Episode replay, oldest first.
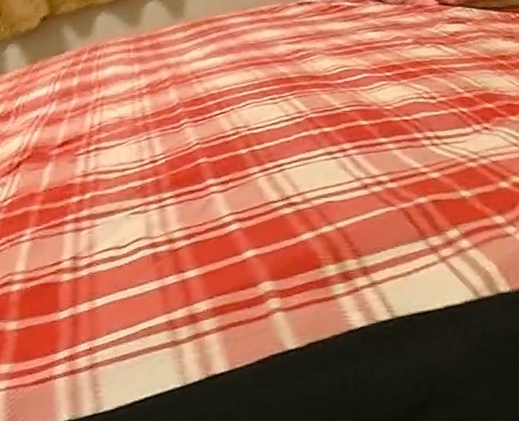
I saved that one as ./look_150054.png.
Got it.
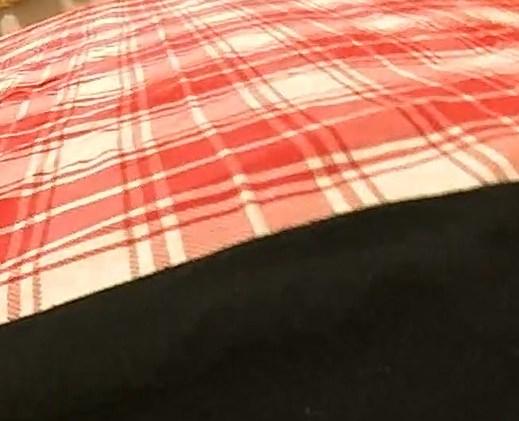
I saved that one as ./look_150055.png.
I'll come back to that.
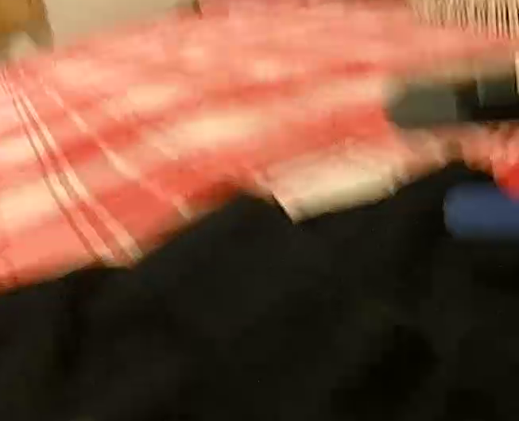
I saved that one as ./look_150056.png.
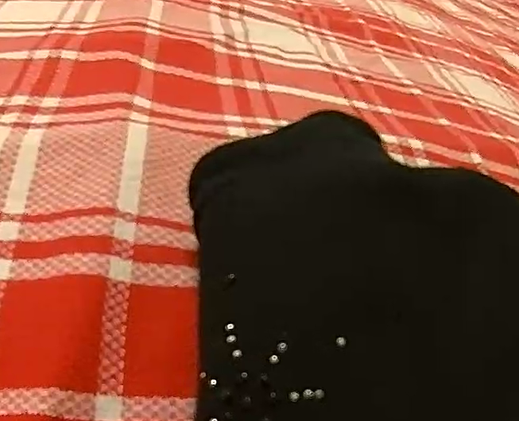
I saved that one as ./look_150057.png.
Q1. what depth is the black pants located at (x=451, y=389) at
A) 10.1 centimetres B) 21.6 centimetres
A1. A

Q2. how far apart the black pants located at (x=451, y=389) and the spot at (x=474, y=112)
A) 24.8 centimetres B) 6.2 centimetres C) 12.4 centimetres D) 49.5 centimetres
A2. A

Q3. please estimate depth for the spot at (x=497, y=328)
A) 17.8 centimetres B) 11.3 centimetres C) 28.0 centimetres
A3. B

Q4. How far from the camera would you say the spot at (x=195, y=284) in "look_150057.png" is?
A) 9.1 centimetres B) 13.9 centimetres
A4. B

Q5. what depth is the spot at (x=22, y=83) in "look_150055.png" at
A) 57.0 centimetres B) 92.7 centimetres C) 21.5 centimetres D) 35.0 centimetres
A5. A

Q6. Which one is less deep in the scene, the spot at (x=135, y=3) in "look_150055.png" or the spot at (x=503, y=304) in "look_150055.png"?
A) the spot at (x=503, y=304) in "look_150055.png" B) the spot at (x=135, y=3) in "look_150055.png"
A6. A

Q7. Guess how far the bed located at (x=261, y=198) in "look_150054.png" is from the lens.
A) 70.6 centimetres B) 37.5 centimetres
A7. B

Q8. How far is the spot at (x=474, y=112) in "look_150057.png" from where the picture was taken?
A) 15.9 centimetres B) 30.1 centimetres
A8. B

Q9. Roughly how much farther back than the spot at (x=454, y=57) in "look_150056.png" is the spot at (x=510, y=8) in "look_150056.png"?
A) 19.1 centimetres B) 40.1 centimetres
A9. A

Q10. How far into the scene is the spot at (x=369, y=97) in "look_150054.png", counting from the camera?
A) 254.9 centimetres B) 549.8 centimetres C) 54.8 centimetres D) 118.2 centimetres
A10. C

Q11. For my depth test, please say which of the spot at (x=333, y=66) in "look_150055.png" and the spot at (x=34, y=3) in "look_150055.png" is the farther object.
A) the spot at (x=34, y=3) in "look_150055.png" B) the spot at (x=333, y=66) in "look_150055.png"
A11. A

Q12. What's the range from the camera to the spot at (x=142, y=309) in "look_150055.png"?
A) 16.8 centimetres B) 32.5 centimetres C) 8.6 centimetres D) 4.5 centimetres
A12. A

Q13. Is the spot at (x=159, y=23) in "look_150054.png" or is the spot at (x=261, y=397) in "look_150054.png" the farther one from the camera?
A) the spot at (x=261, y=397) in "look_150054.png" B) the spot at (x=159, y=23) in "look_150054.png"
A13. B

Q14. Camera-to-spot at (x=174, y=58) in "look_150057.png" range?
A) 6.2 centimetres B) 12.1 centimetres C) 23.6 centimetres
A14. C

